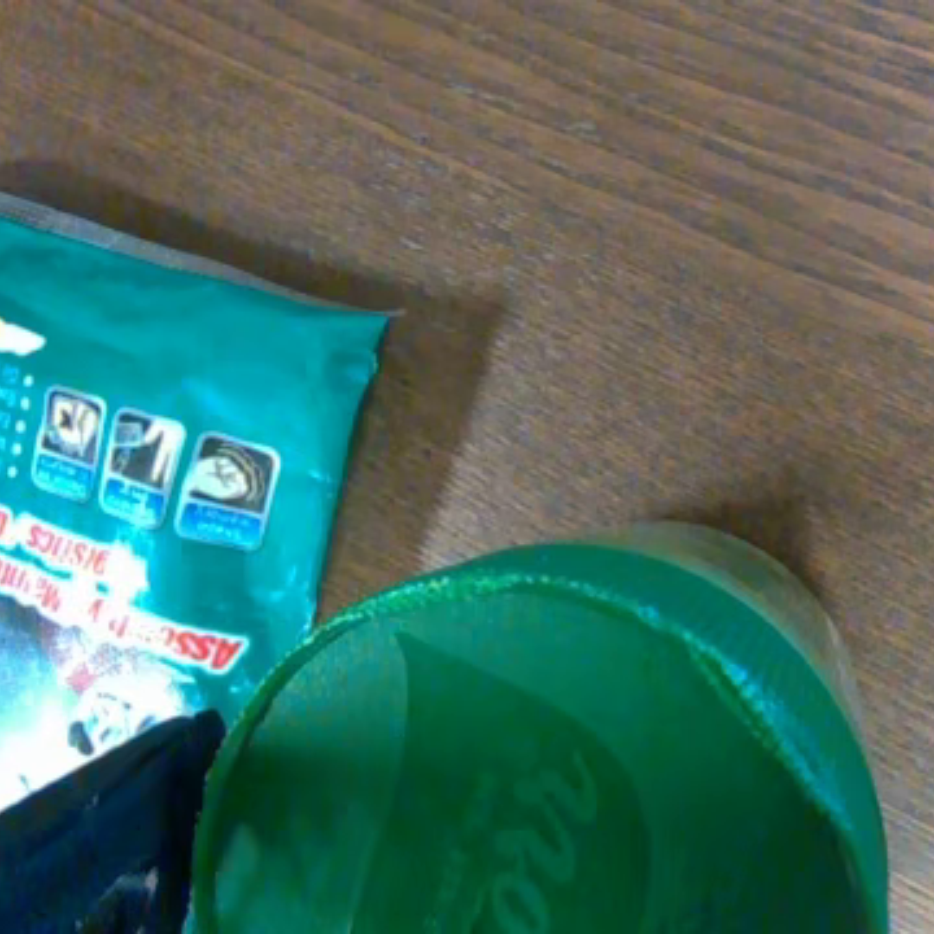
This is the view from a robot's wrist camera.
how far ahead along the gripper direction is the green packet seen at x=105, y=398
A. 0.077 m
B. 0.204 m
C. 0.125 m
A.
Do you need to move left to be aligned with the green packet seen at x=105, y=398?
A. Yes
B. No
A.
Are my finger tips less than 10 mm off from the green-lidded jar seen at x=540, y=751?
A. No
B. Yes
A.
